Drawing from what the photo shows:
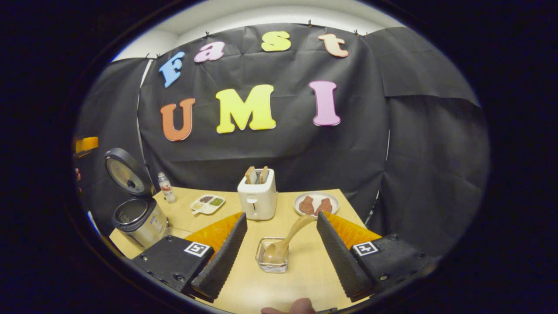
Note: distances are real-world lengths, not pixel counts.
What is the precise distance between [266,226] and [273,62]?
1.02 metres

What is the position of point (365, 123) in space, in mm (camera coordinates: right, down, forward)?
(542, -258, 740)

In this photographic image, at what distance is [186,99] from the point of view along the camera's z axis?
0.69 m

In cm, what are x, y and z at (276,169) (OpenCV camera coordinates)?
(-2.3, 6.9, 83.8)

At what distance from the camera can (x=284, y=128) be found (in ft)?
2.58

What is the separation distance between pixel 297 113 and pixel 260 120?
0.707ft

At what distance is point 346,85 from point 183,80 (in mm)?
1082

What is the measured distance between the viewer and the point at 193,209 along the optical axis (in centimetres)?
55.6

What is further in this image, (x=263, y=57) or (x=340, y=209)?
(x=263, y=57)

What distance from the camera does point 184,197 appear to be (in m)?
0.67

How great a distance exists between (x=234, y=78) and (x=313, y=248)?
3.433 ft

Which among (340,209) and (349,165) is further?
(349,165)

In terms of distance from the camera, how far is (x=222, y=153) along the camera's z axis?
31.81 inches

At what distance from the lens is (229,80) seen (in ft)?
2.35

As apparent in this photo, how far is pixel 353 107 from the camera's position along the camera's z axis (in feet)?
2.41

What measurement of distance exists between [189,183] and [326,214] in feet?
3.25

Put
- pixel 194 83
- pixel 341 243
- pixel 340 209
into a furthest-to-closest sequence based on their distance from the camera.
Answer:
pixel 194 83 > pixel 340 209 > pixel 341 243

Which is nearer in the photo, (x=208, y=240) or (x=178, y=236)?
(x=208, y=240)

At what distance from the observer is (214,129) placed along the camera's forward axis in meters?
0.77

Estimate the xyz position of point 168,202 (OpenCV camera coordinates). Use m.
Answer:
(-0.624, 0.273, 0.565)

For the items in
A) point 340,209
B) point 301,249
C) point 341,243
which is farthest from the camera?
point 340,209

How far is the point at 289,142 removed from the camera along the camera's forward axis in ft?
2.62

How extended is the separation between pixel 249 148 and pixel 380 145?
84.9 centimetres
